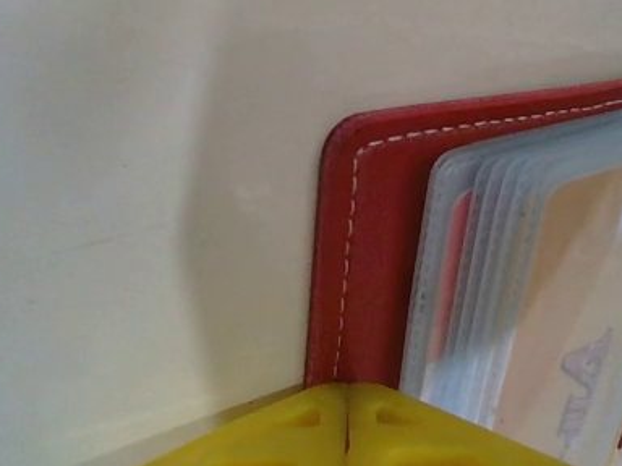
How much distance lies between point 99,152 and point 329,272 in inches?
1.33

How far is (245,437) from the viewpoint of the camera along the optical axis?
77mm

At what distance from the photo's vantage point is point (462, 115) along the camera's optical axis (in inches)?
3.22

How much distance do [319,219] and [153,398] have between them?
2.9 cm

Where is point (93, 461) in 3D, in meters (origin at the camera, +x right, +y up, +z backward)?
(-0.025, -0.026, -0.075)

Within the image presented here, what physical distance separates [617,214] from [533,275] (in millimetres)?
20

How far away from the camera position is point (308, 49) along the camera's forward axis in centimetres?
6.7

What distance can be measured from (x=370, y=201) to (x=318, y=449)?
2.9 centimetres

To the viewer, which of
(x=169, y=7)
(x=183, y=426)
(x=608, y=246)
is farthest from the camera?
(x=608, y=246)

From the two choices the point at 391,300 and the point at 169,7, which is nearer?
the point at 169,7

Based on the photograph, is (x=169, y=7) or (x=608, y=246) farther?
(x=608, y=246)

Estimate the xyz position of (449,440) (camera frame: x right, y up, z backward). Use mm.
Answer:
(16, -24, -75)

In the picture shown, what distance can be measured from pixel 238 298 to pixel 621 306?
2.93 inches

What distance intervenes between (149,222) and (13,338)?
0.017 m

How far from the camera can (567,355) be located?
0.109 meters

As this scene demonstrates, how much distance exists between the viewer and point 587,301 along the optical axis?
105 millimetres

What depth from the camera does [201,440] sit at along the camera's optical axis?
78 millimetres

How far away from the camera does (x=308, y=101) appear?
0.231 feet

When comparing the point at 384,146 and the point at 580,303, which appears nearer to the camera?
the point at 384,146

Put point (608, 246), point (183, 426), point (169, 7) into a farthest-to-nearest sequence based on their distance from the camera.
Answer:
point (608, 246)
point (183, 426)
point (169, 7)

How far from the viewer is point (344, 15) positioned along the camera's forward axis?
0.223ft

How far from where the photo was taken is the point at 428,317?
0.091 m

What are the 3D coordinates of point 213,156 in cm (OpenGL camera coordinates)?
(-1.0, 0.8, -6.6)
